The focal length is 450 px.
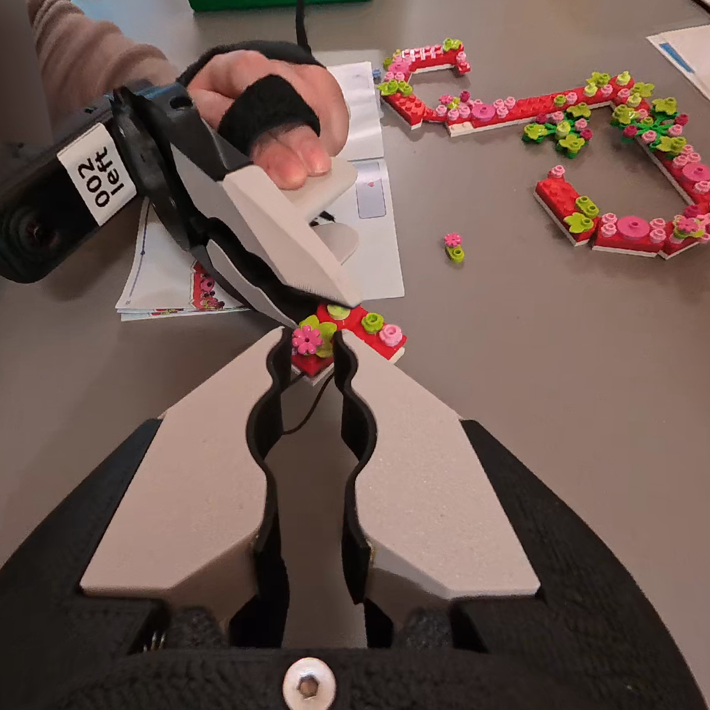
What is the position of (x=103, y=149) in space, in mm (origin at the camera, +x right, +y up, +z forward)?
(-125, 100, 215)

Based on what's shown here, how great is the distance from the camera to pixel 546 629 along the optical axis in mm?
60

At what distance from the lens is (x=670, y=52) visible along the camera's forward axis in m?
0.377

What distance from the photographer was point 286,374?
125mm

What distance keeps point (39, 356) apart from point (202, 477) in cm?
23.6

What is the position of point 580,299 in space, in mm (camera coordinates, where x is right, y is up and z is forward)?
(120, 29, 261)

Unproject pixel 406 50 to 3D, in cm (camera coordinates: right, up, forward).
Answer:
(3.8, 24.2, 38.0)

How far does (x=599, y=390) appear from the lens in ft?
0.762

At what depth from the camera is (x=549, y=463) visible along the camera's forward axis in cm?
21.4

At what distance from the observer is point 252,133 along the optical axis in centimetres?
17.5

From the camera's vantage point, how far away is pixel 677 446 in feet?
0.710

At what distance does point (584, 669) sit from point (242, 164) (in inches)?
6.48

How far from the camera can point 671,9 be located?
0.410 meters

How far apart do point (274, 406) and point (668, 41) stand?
0.457 m

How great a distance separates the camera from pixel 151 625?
0.057 metres

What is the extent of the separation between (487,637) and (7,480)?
250 millimetres

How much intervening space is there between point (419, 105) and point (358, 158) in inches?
2.48
